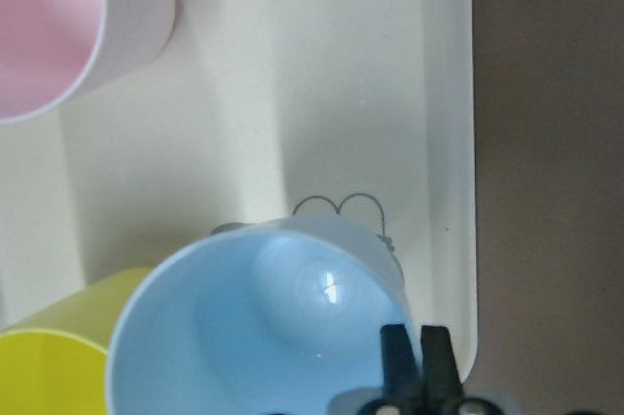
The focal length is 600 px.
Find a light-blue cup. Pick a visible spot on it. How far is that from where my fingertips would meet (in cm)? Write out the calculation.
Where the fingertips would meet: pixel (423, 362), depth ≈ 16.0 cm
Light-blue cup: pixel (244, 352), depth ≈ 19.7 cm
Ahead = object depth − fingertip depth = 19.7 − 16.0 = 3.7 cm
Right of the fingertips ≈ -5.6 cm
Down from the fingertips ≈ 1.0 cm
Distance = √(ahead² + right² + down²) = √(3.7² + (-5.6)² + 1.0²) = 6.8 cm
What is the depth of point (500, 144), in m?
0.26
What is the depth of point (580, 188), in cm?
26.1
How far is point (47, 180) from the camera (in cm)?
26.7
